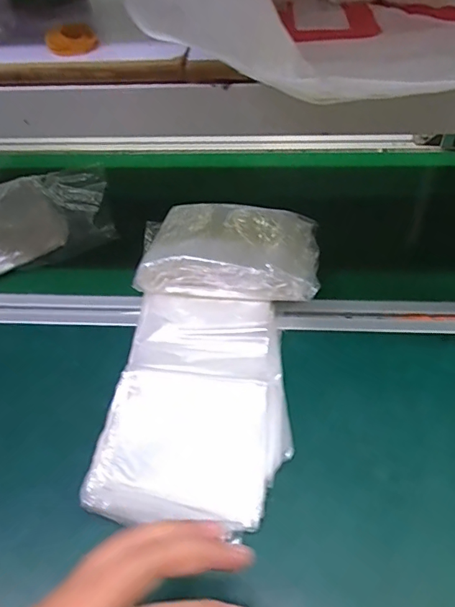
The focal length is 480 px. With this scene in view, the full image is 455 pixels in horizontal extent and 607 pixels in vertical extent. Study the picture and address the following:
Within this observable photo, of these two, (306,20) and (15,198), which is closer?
(306,20)

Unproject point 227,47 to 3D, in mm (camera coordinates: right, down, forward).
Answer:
(0, -155, 291)

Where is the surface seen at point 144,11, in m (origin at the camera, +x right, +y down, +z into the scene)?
(-0.046, -0.162, 0.265)

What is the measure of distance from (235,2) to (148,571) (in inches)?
12.71

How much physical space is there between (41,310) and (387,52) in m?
0.399

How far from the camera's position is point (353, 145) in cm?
71.3

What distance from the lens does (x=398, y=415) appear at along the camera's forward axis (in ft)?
1.287

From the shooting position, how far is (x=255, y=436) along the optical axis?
14.67 inches

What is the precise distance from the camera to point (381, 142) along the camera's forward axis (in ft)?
2.337

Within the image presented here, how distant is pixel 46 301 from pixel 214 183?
9.78 inches

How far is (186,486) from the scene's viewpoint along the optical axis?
35.0 cm

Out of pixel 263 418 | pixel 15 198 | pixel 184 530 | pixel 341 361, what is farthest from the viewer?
pixel 15 198

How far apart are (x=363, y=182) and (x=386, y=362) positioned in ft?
1.252

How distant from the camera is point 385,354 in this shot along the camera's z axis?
0.435m

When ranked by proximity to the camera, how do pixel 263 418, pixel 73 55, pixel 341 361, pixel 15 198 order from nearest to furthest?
pixel 73 55
pixel 263 418
pixel 341 361
pixel 15 198

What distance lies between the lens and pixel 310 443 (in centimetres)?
37.3

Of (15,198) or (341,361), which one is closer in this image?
(341,361)

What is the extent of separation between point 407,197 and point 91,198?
0.493m

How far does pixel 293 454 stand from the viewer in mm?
368

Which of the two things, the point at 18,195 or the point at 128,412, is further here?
the point at 18,195

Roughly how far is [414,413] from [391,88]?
0.253m

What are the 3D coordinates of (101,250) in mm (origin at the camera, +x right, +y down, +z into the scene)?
(-144, -60, 546)

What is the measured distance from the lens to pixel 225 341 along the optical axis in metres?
0.435
